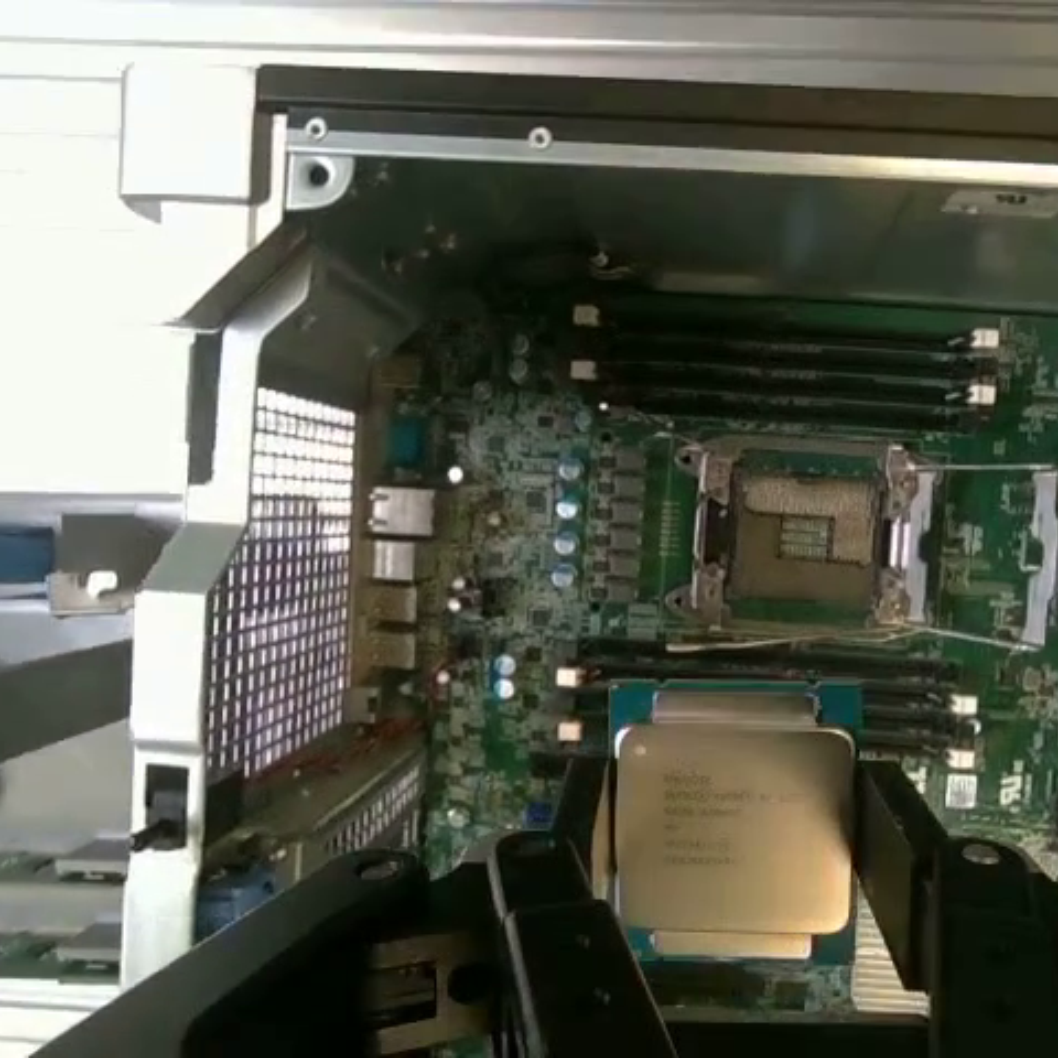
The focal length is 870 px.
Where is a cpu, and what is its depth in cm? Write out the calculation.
Pixel: (732, 825)
Edge pixels: (729, 958), (734, 685)
Apparent size = √((734 - 729)² + (958 - 685)²) = 273 px
Actual size ≈ 4.3 cm
Depth = focal length × actual size / apparent size = 870 × 4.3 / 273 = 13.7 cm
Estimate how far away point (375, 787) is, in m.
0.296
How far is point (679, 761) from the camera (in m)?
0.137
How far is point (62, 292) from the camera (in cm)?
37.0
